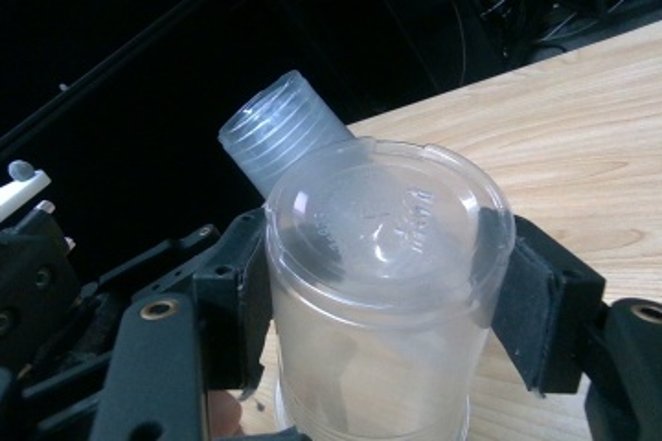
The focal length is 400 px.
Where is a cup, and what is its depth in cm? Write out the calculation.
Pixel: (285, 124)
Edge pixels: (241, 166), (321, 101)
Apparent span = √((321 - 241)² + (166 - 101)²) = 103 px
Real span ≈ 4.8 cm
Distance = focal length × real span / apparent span = 400 × 4.8 / 103 = 18.6 cm
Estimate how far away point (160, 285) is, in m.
0.16
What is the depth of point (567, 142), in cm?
31.8
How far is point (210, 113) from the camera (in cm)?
113.8
